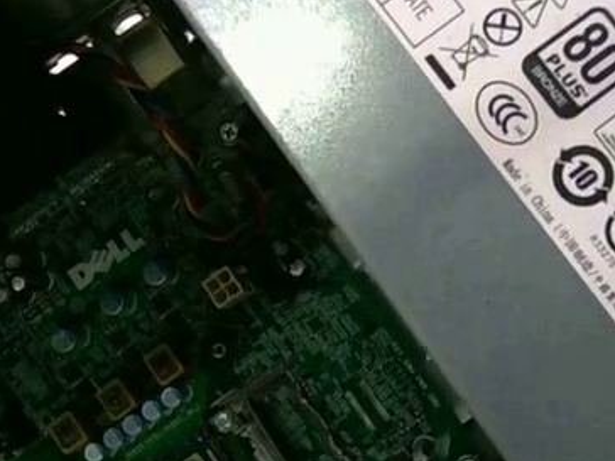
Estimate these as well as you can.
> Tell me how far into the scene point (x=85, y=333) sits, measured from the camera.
Roughly 0.228 m
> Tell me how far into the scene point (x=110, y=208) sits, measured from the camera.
Roughly 0.232 m
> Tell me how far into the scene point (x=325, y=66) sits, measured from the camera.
Roughly 0.078 m
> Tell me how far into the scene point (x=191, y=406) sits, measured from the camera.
Roughly 0.220 m
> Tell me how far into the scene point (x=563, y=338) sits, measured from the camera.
Roughly 0.071 m
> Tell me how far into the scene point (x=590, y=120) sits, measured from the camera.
Roughly 0.072 m
